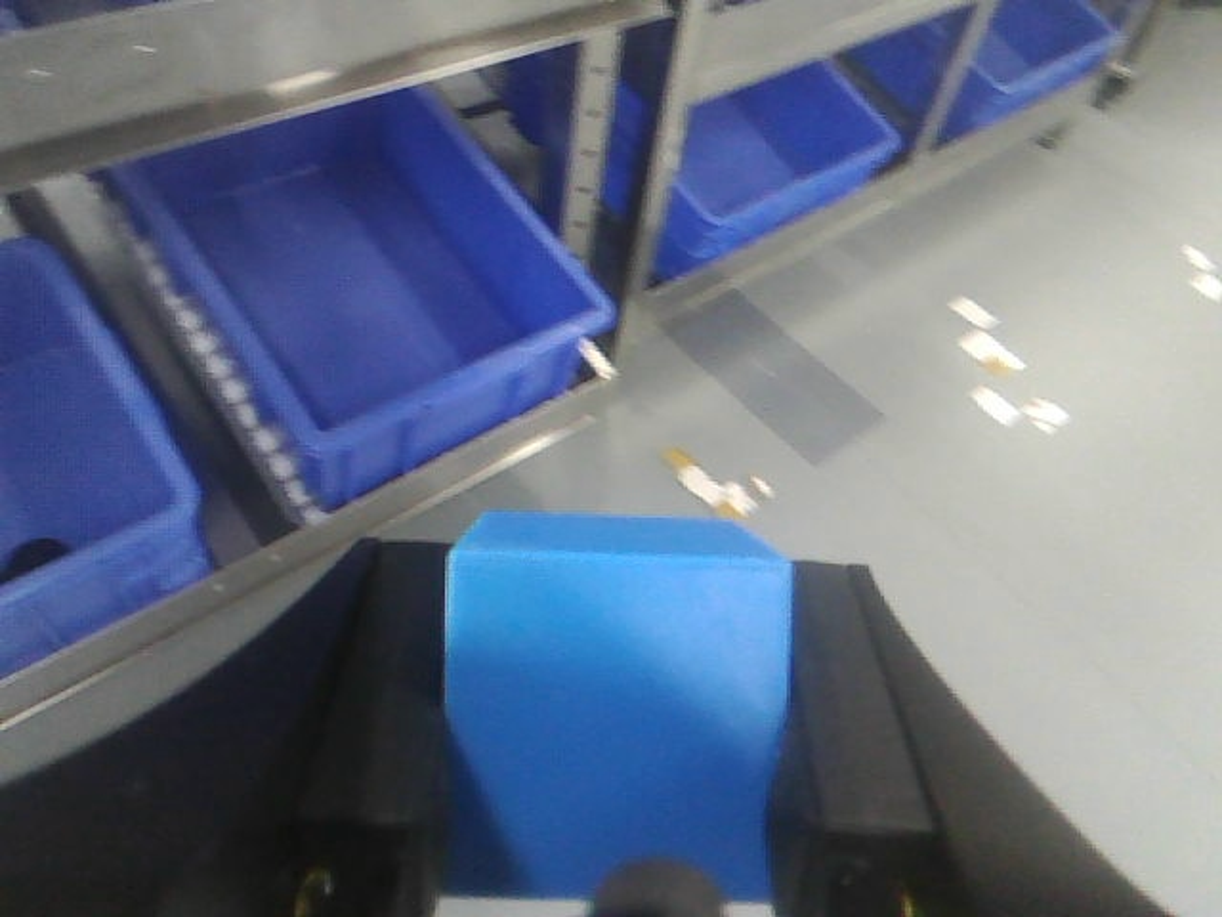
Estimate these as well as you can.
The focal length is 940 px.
Pretend the robot grabs the blue block at x=617, y=648 and brings it to the large blue bin at x=392, y=297. Does the gripper carry it left or right in the frame?
left
Which way in the image, up or down, should the robot move the large blue bin at x=392, y=297 to put it at the blue block at x=617, y=648?
down
is the large blue bin at x=392, y=297 farther from the camera than the blue block at x=617, y=648 or closer? one word please
farther
